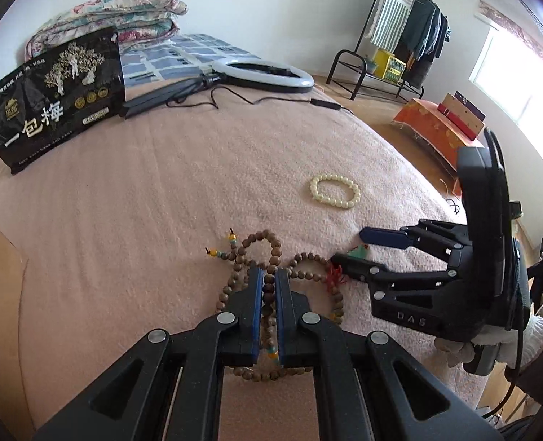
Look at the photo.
Of the point at 348,97 and the point at 115,352, the one sitting further away is the point at 348,97.
From the look of it, the point at 182,223 is 182 millimetres from the camera.
In camera coordinates, the point at 131,283 has a depth of 140 millimetres.
